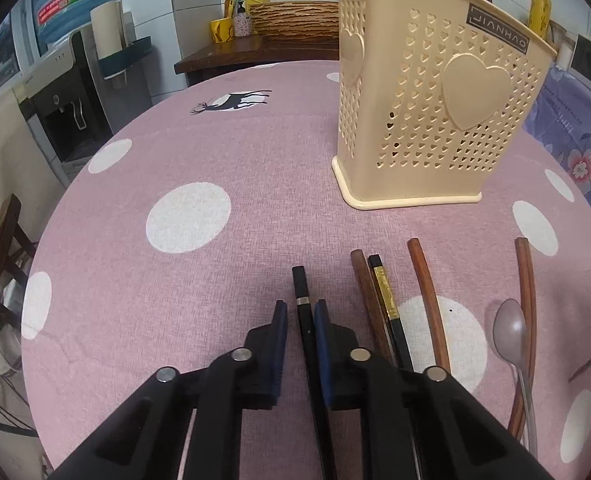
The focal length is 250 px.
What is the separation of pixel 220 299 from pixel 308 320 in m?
0.052

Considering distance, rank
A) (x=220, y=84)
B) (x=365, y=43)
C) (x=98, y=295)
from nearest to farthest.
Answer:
1. (x=365, y=43)
2. (x=98, y=295)
3. (x=220, y=84)

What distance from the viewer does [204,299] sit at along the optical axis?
0.135m

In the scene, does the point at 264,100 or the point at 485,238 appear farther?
the point at 264,100

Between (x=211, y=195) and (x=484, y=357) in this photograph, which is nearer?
(x=484, y=357)

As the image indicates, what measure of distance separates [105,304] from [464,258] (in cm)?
25.2

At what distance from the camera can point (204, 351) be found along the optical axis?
11.7 centimetres

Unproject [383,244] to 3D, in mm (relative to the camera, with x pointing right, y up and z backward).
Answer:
(57, -3, -154)

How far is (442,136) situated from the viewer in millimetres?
122

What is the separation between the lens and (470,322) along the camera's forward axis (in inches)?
4.66

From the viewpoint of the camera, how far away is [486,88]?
88 millimetres

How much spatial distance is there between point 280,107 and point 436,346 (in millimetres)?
288

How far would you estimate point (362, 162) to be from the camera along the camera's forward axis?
142mm

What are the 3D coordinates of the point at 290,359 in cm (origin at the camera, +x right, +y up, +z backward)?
(-0.3, -6.0, -11.6)

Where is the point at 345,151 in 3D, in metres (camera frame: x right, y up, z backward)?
(0.035, 0.063, -0.165)

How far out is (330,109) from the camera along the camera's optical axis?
0.870ft

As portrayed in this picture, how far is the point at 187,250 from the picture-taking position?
15.5cm

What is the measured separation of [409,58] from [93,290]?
0.241 m

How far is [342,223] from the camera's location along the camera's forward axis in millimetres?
164

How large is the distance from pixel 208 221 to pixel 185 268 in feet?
0.129

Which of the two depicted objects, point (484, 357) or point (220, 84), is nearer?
point (484, 357)

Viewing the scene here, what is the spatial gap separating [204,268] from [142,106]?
857mm

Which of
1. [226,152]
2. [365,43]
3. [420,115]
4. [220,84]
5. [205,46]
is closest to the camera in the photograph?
[365,43]
